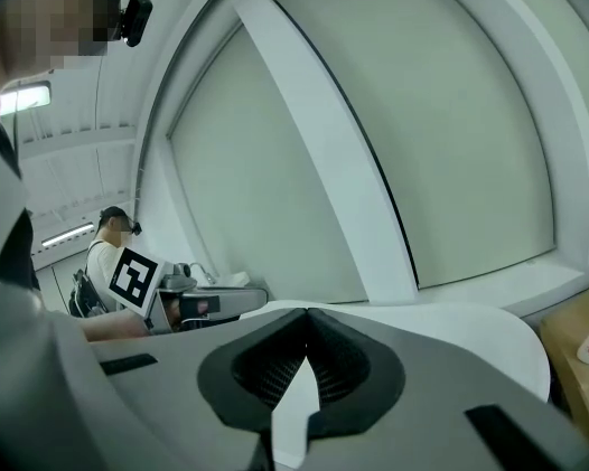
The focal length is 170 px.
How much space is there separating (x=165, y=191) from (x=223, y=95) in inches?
50.45

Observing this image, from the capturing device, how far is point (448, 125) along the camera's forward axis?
1.469ft

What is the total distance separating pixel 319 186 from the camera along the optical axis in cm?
85.0

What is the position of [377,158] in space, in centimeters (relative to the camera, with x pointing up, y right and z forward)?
(35.0, 37.6, 66.7)

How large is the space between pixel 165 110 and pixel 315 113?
178.1 cm

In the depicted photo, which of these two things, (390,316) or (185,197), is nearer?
(390,316)

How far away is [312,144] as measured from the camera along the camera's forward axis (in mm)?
629

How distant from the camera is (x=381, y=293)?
0.677 metres

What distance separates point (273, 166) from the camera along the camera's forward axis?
96.4 centimetres

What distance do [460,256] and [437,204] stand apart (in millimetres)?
288

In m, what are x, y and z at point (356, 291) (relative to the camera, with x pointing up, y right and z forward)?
(-0.335, 0.364, 0.934)

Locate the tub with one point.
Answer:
(484, 342)

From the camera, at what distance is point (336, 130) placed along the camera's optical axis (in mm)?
558

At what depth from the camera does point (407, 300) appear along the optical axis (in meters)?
0.615

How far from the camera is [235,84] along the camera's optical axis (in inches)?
35.86

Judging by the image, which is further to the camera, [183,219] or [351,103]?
[183,219]

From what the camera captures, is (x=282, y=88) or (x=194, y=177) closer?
(x=282, y=88)

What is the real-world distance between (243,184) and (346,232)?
83.2 centimetres
